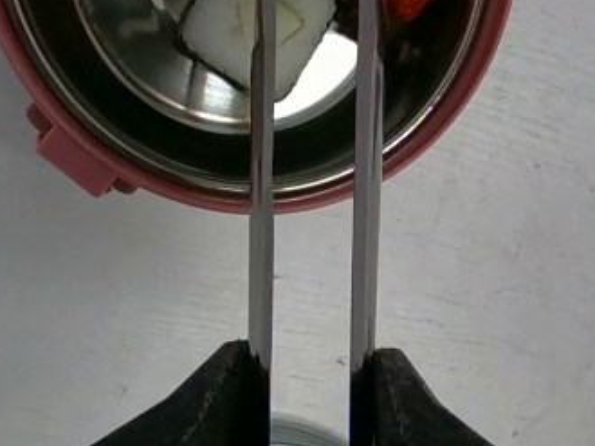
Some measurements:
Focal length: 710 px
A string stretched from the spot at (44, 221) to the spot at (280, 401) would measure 117mm.
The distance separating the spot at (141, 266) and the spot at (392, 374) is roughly 167mm.
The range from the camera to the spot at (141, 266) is 270mm.
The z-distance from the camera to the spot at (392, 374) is 121mm.
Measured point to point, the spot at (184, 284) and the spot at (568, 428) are 195mm apart.
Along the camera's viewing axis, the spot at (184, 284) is 275mm out.
